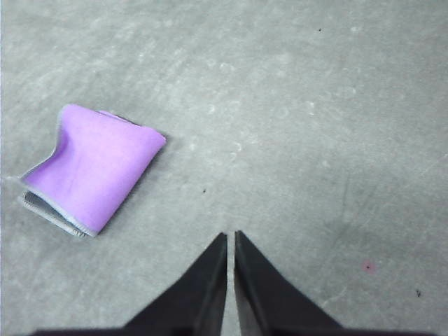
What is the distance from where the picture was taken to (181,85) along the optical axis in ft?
1.286

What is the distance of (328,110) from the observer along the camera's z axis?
0.326 m

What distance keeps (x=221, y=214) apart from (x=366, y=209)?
12.8cm

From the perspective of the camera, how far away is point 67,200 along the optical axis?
1.104 ft

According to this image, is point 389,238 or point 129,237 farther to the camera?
point 129,237

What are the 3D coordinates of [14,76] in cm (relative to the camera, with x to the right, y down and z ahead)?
(-32.6, -13.7, 48.0)

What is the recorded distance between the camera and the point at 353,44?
0.360m

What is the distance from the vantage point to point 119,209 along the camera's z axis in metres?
0.327

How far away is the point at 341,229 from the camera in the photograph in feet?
0.878

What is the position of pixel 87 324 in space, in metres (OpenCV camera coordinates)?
(-0.125, 0.138, 0.279)

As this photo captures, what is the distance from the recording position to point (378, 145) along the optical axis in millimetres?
296

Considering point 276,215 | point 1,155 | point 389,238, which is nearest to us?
point 389,238

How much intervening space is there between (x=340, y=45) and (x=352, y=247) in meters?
0.230

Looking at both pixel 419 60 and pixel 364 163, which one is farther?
pixel 419 60

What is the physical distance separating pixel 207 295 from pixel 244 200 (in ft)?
0.728

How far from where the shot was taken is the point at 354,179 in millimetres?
285

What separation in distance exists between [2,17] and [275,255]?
65.4 centimetres
